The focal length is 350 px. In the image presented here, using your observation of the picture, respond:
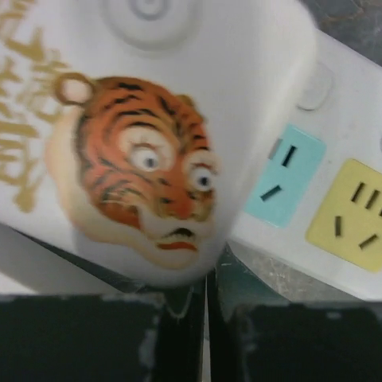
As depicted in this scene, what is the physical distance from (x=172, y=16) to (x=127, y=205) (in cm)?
3.1

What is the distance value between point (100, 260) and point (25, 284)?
2.98 inches

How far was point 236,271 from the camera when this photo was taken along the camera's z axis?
0.307ft

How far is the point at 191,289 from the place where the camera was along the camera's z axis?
82mm

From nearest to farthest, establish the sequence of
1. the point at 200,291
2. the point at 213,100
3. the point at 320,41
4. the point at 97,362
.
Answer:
the point at 97,362 < the point at 213,100 < the point at 200,291 < the point at 320,41

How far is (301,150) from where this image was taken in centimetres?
11.7

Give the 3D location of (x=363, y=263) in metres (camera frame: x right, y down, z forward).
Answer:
(0.065, 0.027, 0.124)

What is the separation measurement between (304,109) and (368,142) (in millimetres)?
26

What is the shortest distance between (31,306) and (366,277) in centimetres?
12.4

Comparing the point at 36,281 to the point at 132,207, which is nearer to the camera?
the point at 132,207

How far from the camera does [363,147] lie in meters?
0.117

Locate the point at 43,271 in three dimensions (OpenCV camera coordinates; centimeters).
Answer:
(-5.5, 3.0, 13.2)

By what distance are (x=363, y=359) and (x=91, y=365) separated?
24 mm

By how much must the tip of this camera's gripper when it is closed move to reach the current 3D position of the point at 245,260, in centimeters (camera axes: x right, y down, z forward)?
(1.8, 1.3, 0.6)

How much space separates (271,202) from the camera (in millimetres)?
120

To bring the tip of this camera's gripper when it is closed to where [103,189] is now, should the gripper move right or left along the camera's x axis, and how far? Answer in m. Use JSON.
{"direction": "left", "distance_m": 0.021}

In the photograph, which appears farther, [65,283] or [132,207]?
[65,283]

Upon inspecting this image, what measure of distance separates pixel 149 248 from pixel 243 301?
0.084 feet

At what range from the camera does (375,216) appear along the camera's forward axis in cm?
12.2

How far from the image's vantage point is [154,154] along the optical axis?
0.187ft

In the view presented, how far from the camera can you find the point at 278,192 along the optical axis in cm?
11.9

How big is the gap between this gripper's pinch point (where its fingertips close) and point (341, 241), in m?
0.055

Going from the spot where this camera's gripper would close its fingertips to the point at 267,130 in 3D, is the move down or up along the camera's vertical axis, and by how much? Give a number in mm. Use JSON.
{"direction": "up", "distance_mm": 29}

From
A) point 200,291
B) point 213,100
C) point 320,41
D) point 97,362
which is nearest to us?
point 97,362

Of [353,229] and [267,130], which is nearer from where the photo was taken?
[267,130]

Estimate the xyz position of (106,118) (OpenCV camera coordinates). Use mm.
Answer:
(-13, -12, 56)

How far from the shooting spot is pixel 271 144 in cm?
6.0
